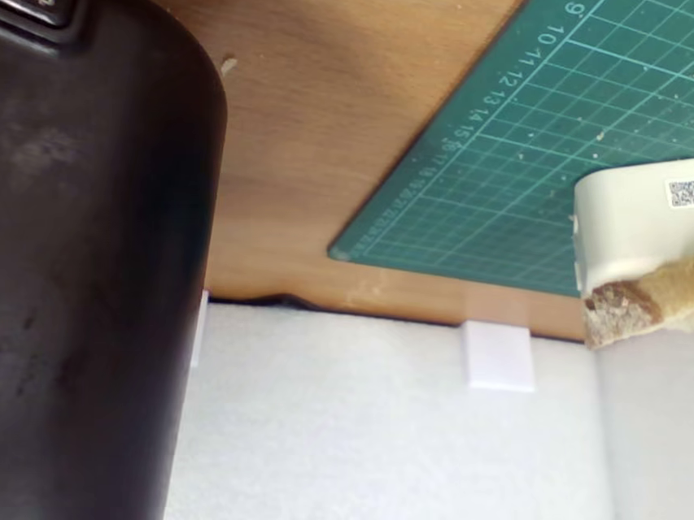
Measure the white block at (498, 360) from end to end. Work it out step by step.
Real size ≈ 6.6 cm
Edge pixels: (498, 323), (498, 389)
Size in pixels = 389 - 323 = 66 px
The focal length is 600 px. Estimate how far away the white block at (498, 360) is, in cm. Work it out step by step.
Depth = focal length · real size / size in pixels = 600 · 6.6 / 66 = 60.0 cm
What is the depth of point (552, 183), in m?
0.348
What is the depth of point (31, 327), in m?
0.146
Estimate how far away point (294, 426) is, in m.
0.535
